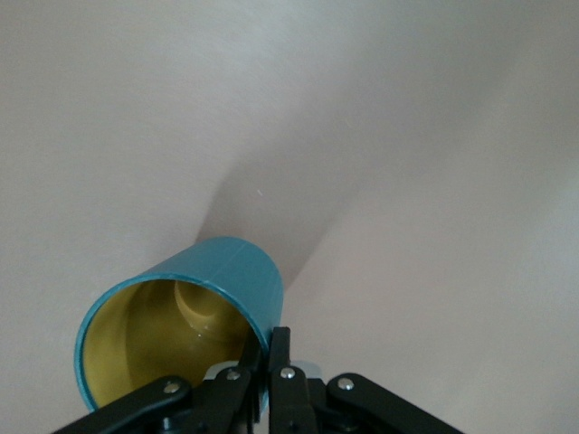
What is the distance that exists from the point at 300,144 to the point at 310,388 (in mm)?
162

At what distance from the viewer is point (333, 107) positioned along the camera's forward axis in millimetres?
236

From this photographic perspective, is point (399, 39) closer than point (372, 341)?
Yes

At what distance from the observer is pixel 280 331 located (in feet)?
0.50

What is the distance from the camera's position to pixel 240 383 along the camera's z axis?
0.11m

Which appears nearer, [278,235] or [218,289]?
[218,289]

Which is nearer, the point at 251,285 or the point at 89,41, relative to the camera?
the point at 251,285

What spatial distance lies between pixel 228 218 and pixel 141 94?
0.313 feet

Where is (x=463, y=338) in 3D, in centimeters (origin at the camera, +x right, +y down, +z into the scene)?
(13.9, 9.8, 28.2)

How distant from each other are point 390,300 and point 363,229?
0.06 meters

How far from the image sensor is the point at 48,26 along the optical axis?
20.6 centimetres

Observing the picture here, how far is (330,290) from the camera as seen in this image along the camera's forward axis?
0.26 meters

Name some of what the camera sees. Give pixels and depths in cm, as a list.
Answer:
- cup (185, 321): 21.4 cm

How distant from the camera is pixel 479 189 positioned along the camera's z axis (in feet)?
0.86

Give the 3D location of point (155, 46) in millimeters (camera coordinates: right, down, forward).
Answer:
(-85, -107, 215)

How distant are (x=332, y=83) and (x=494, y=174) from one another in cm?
14.1

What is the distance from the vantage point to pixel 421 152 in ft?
0.82

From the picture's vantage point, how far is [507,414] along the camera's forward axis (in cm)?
30.1
